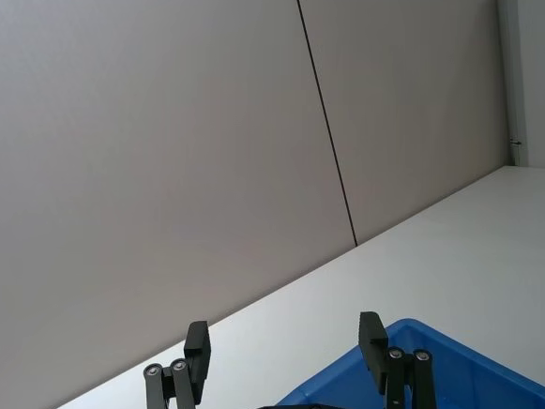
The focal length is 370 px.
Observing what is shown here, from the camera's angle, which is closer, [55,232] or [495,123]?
[55,232]

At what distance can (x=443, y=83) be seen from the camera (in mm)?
685

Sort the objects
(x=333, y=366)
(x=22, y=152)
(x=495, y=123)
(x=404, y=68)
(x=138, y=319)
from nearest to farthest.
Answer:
(x=333, y=366) → (x=22, y=152) → (x=138, y=319) → (x=404, y=68) → (x=495, y=123)

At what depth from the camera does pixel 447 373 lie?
314mm

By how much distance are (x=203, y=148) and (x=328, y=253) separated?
284mm

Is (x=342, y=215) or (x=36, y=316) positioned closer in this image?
(x=36, y=316)

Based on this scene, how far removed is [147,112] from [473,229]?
530 millimetres

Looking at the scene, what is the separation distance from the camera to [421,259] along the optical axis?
1.847ft

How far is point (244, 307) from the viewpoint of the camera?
0.573m

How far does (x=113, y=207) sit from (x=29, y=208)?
9.1 centimetres

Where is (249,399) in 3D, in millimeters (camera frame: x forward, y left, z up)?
(396, 24, -210)

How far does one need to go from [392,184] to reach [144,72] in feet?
1.502

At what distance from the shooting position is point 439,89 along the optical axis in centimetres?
68.5

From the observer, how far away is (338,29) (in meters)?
0.576

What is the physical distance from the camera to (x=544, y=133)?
0.707 meters

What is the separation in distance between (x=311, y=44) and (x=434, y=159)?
333mm

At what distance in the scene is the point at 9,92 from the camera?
15.66 inches

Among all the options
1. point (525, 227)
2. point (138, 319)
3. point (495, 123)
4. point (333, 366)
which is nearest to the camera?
point (333, 366)

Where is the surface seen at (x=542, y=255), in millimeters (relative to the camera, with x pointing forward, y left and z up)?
(495, -359, -68)

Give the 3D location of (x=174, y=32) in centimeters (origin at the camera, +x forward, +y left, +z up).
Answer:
(47.0, 12.6, 22.2)

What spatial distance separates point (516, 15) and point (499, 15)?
3.2 cm

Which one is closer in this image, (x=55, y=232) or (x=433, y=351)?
(x=433, y=351)

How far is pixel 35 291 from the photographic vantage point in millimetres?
431
